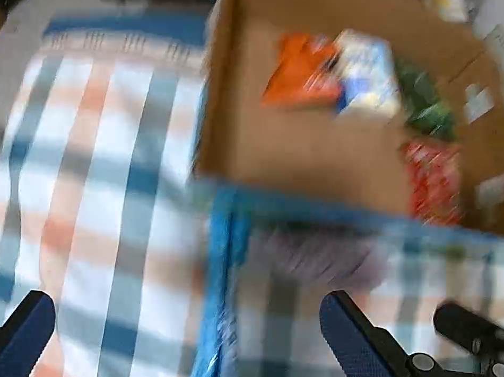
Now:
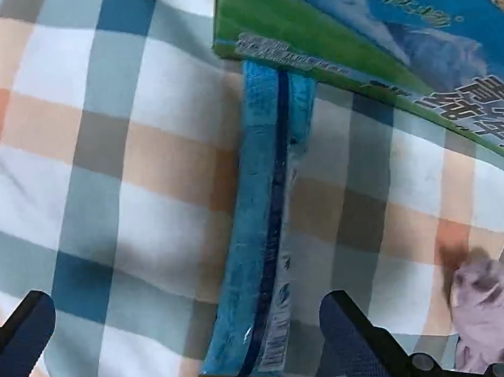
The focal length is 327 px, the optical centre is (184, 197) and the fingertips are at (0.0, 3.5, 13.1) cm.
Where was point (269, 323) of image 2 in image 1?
[224, 355]
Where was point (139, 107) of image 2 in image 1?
[152, 241]
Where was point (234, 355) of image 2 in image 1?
[206, 374]
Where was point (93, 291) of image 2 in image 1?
[126, 338]
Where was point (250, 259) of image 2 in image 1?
[214, 318]
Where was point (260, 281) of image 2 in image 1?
[219, 331]
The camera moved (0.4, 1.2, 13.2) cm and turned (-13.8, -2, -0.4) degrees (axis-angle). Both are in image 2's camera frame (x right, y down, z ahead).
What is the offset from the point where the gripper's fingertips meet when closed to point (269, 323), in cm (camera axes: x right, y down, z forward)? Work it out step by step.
Same point in image 1: (224, 355)
Lens distortion: too large to triangulate
Estimated depth ≈ 13.9 cm
Right of the camera ≈ 3.9 cm
Down from the camera ≈ 5.8 cm
From the fingertips = (right, down, depth) − fingertips = (3.9, 5.8, 13.9) − (0.0, 3.5, 13.1) = (3.9, 2.3, 0.8) cm
Would the fingertips close on that exact spot? no
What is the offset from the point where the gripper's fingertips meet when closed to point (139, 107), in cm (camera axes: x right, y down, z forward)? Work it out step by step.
Same point in image 1: (152, 241)
Lens distortion: too large to triangulate
Estimated depth ≈ 14.9 cm
Right of the camera ≈ -2.2 cm
Down from the camera ≈ -4.2 cm
From the fingertips = (right, down, depth) − fingertips = (-2.2, -4.2, 14.9) − (0.0, 3.5, 13.1) = (-2.2, -7.7, 1.8) cm
Would the fingertips close on that exact spot? no
